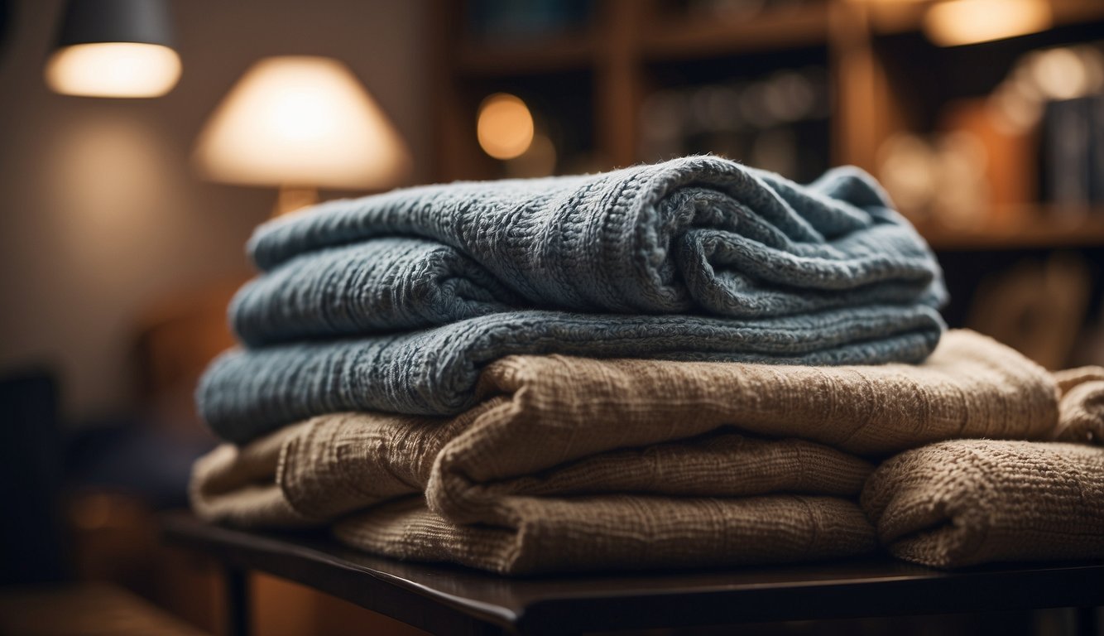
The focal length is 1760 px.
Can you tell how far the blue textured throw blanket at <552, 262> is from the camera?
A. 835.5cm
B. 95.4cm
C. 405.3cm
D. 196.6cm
B
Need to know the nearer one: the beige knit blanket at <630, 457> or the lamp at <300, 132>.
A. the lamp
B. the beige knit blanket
B
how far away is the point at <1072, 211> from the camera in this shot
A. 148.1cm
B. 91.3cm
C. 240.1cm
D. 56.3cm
C
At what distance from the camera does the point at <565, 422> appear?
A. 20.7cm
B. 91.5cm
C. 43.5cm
B
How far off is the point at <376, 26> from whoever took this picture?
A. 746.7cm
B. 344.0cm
B
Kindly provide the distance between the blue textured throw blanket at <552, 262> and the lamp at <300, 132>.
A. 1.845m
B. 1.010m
A
